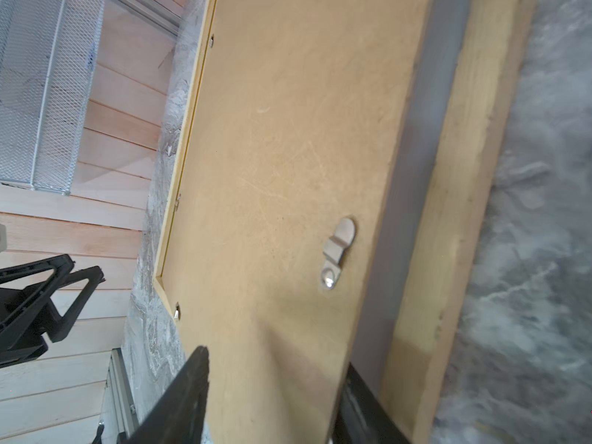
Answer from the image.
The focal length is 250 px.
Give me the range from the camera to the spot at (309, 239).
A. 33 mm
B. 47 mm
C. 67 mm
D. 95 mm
D
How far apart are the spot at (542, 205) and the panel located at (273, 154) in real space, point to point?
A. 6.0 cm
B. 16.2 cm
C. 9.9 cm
C
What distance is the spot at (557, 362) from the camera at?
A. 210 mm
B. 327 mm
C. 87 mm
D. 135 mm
C
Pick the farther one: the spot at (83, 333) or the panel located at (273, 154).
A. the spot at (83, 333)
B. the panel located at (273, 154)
A
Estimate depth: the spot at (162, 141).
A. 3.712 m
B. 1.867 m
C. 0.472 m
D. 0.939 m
C
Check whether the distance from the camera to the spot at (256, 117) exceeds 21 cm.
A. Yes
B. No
B
